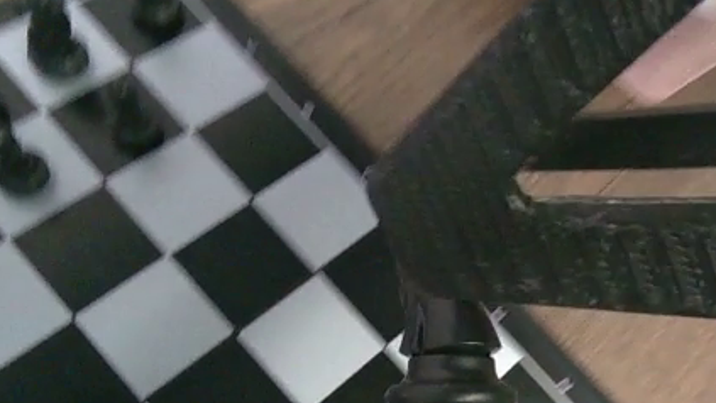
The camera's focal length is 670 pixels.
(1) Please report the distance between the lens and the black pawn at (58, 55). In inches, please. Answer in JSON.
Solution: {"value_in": 8.1}
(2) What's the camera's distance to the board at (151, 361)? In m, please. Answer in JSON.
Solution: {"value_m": 0.191}
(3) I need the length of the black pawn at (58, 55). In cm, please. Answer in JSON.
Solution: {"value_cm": 2.5}
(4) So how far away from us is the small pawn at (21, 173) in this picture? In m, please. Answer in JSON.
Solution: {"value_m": 0.194}
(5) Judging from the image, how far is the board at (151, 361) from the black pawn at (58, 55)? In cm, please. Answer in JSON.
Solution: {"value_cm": 10.3}
